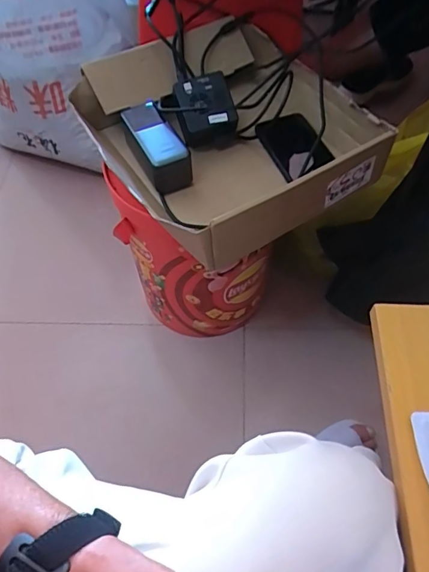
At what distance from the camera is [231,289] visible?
0.754 metres

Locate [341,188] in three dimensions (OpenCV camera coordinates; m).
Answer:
(0.160, -0.122, 0.570)

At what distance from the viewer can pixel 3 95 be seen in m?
0.945

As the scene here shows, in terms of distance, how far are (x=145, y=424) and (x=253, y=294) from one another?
32.8 centimetres

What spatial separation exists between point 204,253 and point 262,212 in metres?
0.079

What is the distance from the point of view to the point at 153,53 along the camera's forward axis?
677 millimetres

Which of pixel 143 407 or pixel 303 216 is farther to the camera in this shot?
pixel 143 407

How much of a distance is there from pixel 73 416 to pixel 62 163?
1.953 ft

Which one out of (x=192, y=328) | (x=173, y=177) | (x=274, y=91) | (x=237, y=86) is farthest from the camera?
(x=192, y=328)

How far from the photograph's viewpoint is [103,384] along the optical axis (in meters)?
0.884

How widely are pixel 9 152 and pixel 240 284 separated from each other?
75.3cm

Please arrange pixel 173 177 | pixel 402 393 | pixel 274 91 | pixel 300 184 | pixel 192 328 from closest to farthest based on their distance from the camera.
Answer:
1. pixel 402 393
2. pixel 300 184
3. pixel 173 177
4. pixel 274 91
5. pixel 192 328

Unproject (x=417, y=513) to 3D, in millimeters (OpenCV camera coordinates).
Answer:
(119, 133, 264)

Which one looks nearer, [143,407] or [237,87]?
[237,87]

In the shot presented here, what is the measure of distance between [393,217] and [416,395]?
17.61 inches

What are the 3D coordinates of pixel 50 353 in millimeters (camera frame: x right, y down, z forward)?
(-323, 133, 892)

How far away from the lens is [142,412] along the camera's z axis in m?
0.870

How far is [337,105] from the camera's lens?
659 millimetres

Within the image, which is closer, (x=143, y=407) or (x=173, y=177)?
(x=173, y=177)

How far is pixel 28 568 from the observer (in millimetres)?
225

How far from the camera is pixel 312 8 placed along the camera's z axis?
1600 mm

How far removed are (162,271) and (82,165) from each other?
49.3 cm

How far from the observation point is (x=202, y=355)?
878mm
